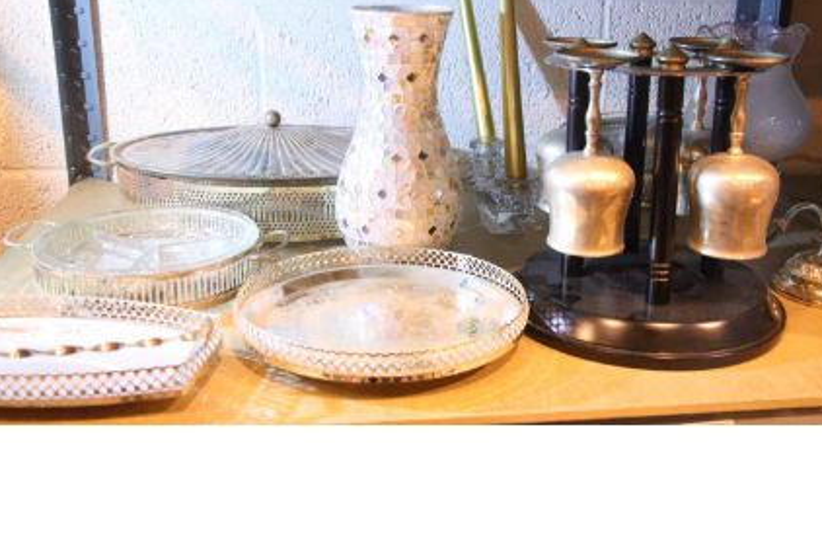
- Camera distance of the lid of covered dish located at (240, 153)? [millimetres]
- It's about 1685 millimetres away.
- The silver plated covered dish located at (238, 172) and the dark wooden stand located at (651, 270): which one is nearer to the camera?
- Closer: the dark wooden stand
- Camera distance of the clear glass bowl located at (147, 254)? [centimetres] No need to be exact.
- 154 centimetres or so.
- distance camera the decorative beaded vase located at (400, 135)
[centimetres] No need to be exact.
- It's about 149 centimetres away.
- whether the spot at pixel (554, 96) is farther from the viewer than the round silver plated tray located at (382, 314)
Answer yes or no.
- Yes
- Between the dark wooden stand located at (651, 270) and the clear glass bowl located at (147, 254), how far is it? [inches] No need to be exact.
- That's roughly 23 inches.
